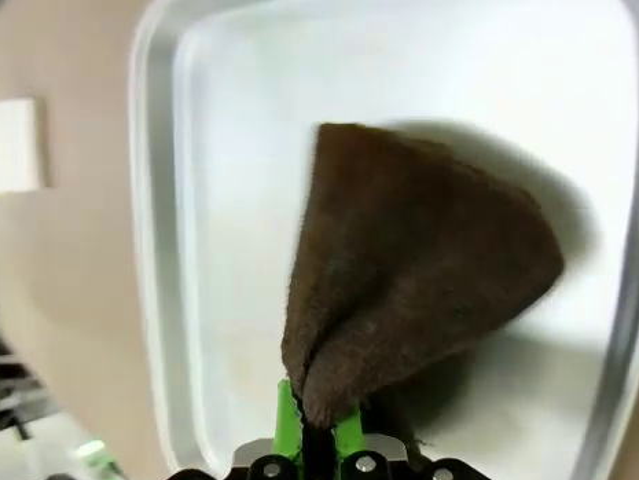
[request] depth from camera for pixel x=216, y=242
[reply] 31.4 cm.
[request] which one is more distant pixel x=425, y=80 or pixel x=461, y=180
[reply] Pixel x=425, y=80.
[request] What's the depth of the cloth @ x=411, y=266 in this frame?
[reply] 14.0 cm.
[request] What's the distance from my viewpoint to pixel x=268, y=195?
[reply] 27.6 cm.
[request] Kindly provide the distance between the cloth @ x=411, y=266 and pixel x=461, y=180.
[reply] 3.4 cm.
